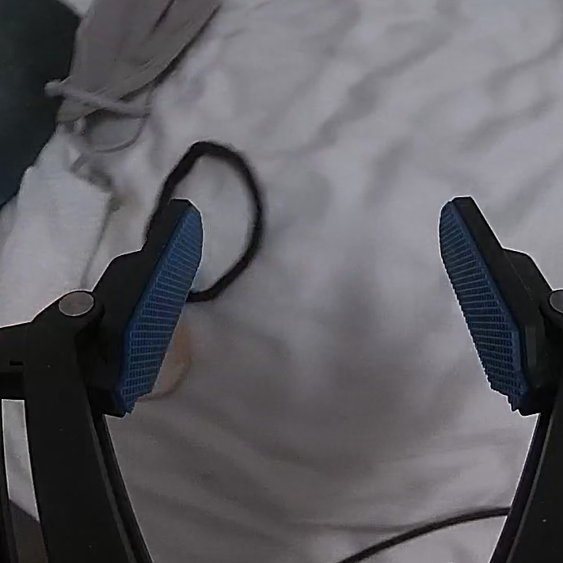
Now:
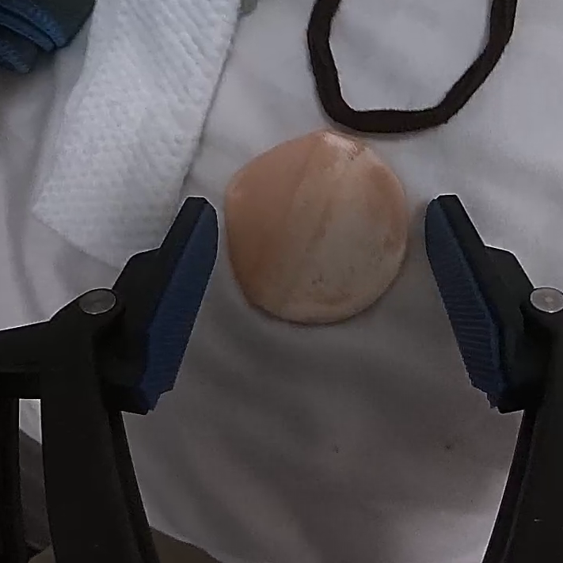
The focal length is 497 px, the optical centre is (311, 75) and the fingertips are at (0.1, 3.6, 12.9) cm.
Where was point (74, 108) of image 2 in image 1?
[7, 252]
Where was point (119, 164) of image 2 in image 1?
[33, 292]
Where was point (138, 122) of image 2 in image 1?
[46, 271]
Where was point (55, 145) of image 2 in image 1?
out of view
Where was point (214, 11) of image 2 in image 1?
[91, 215]
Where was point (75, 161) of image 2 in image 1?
[8, 286]
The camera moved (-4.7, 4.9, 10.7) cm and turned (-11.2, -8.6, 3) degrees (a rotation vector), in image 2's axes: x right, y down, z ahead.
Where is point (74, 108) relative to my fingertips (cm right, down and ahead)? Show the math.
In image 1: (7, 252)
Lens distortion: too large to triangulate
Estimated depth ~ 15.8 cm
Right of the camera ~ -8.3 cm
Down from the camera ~ 1.1 cm
Offset = (right, down, depth) - fingertips = (-8.3, 1.1, 15.8) - (0.1, 3.6, 12.9) = (-8.4, -2.5, 2.9) cm
Between the fingers? no
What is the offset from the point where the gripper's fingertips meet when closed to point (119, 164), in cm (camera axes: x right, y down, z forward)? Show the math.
In image 1: (33, 292)
Lens distortion: too large to triangulate
Estimated depth ~ 15.0 cm
Right of the camera ~ -6.2 cm
Down from the camera ~ 2.9 cm
Offset = (right, down, depth) - fingertips = (-6.2, 2.9, 15.0) - (0.1, 3.6, 12.9) = (-6.3, -0.7, 2.1) cm
Between the fingers? no
